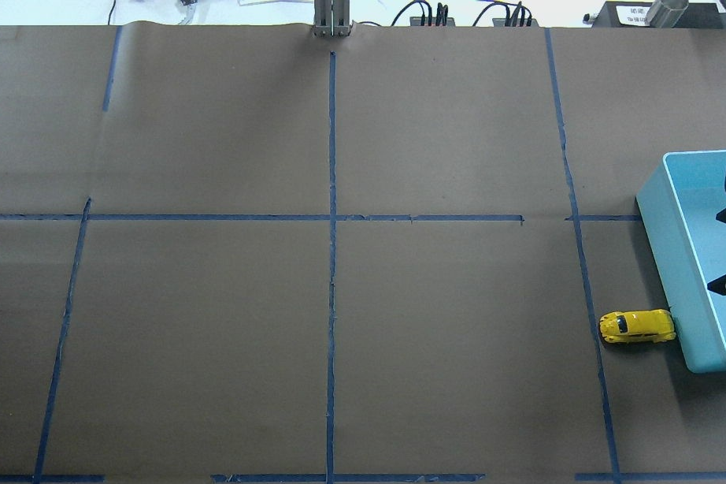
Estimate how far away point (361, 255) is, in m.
0.876
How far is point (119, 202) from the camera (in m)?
0.900
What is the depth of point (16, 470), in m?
0.758
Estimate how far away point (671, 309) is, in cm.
83.4
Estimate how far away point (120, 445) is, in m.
0.767
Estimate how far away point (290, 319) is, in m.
0.837
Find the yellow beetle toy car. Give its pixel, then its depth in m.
(651, 325), 0.798 m
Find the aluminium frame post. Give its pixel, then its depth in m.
(331, 17), 0.993 m
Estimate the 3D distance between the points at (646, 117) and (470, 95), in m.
0.312
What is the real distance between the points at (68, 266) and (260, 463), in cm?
42.8
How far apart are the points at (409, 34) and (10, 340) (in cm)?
85.8
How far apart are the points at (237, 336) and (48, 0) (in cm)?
92.2
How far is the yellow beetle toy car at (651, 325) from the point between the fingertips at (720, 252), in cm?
20.5
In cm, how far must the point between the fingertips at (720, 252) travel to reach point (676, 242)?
20.2
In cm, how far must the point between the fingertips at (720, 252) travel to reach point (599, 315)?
23.8
